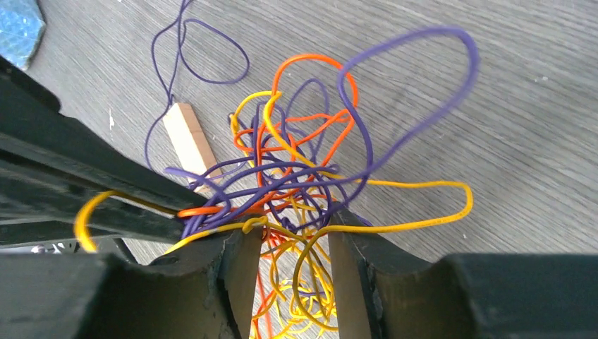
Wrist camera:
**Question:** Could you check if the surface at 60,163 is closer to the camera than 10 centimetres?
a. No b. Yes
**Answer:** b. Yes

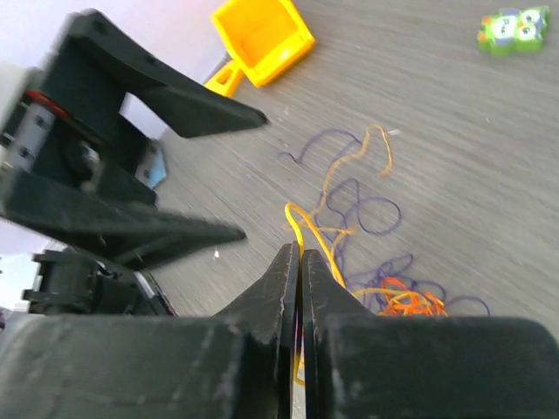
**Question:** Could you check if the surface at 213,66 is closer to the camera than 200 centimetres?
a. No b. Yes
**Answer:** b. Yes

